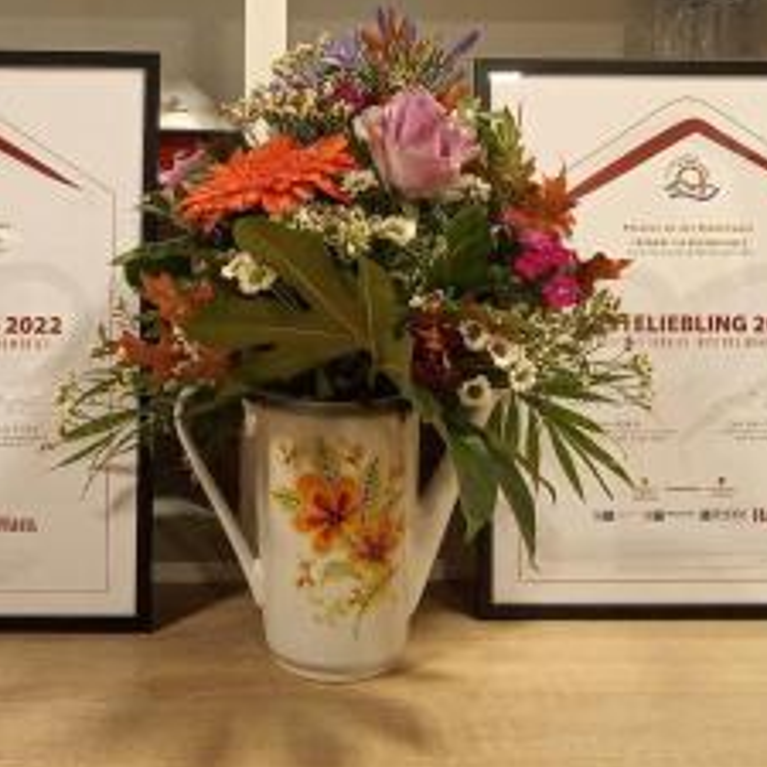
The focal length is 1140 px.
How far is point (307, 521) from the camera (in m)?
0.824
